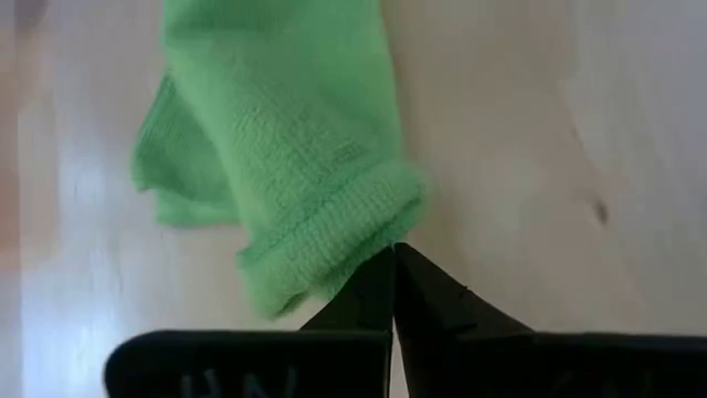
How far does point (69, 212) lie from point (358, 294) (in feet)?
0.792

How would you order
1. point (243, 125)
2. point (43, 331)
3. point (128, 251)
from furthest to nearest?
point (43, 331) → point (128, 251) → point (243, 125)

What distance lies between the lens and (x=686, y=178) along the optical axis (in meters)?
0.101

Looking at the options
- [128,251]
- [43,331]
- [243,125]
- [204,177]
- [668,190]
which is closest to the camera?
[668,190]

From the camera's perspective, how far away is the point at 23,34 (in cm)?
27.8

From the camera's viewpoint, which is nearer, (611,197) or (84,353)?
(611,197)

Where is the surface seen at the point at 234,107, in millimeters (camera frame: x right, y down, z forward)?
(-44, -35, 130)

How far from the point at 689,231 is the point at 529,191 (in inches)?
1.67

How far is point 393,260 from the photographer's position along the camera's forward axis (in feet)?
0.298

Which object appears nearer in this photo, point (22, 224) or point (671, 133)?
point (671, 133)

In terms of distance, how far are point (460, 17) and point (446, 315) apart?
11.8 centimetres

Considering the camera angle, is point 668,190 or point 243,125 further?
point 243,125

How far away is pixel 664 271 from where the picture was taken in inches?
3.97

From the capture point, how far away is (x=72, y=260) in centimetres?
21.9

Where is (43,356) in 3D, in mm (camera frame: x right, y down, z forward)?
(-195, 96, 220)

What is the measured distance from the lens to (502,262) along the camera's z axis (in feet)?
0.390

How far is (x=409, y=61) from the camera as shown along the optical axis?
0.141 meters

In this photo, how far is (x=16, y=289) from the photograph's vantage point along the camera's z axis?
242mm

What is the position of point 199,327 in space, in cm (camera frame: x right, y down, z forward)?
(-7.5, 6.0, 17.1)

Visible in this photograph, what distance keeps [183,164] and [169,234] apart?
3.9 cm

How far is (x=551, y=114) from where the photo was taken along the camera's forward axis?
0.386 feet

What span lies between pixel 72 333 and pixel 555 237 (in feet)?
0.856

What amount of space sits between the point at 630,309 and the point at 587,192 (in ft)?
0.117
